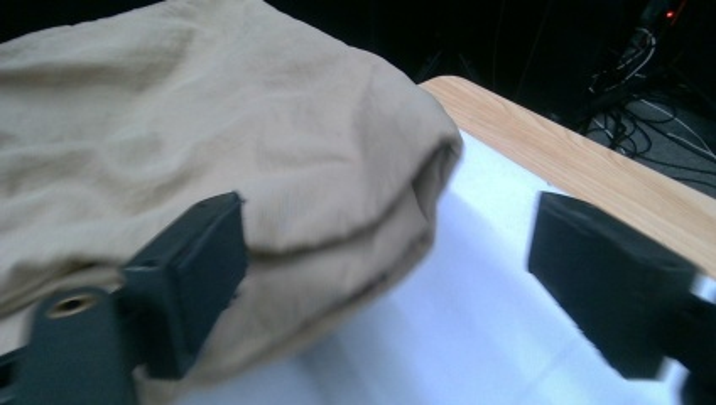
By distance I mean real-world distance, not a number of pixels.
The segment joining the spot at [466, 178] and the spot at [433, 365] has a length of 0.145 m.
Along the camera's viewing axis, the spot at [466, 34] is 1.178 m out.
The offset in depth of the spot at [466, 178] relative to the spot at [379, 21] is -0.790 m.
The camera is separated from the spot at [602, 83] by 1.381 m.
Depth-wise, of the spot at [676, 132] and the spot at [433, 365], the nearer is the spot at [433, 365].
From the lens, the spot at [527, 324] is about 0.194 m away.
